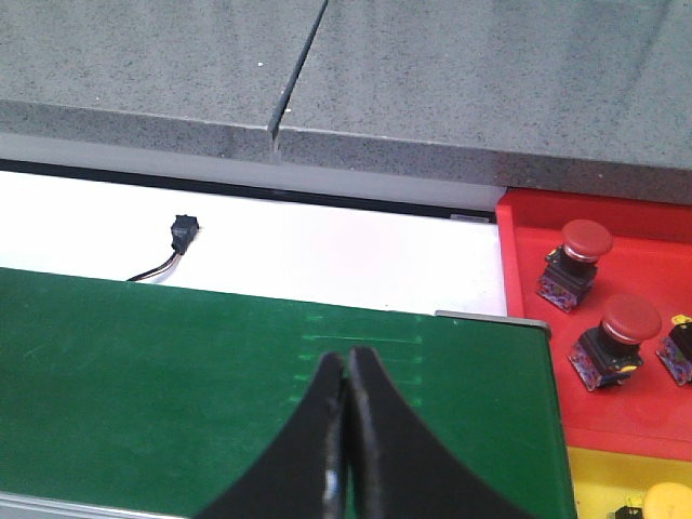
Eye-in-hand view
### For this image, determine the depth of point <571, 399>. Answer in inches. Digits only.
15.5

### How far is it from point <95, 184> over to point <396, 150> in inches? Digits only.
12.3

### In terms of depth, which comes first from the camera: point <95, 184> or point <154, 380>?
point <154, 380>

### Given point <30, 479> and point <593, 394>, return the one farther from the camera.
point <593, 394>

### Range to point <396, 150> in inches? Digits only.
18.3

